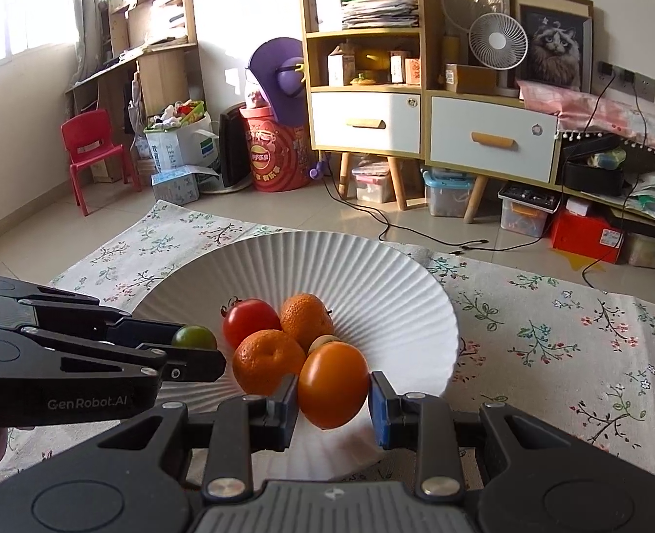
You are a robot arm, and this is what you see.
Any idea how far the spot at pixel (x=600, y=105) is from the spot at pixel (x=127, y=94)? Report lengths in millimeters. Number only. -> 1936
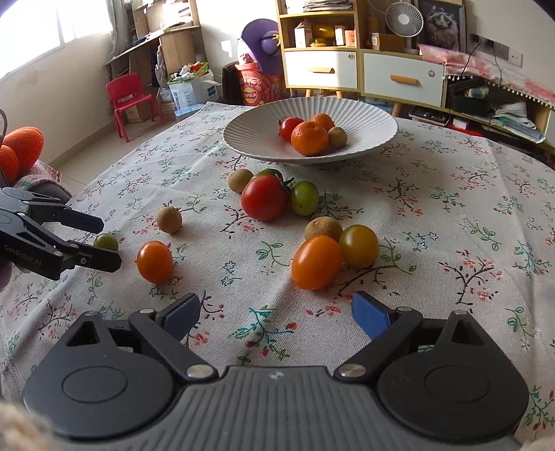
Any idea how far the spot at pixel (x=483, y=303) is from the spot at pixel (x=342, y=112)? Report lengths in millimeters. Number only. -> 306
